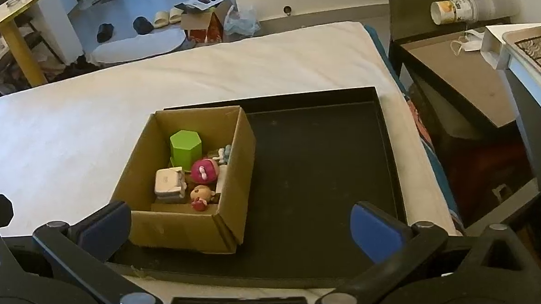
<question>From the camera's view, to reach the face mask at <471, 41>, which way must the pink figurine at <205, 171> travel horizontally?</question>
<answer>right</answer>
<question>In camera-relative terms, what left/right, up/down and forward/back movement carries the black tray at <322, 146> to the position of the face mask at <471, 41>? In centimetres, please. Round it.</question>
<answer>right 44, up 24, forward 14</answer>
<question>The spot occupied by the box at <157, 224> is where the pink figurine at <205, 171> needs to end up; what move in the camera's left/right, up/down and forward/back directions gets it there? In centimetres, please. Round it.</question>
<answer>left 5, down 6, back 9</answer>
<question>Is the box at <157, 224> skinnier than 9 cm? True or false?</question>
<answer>False</answer>
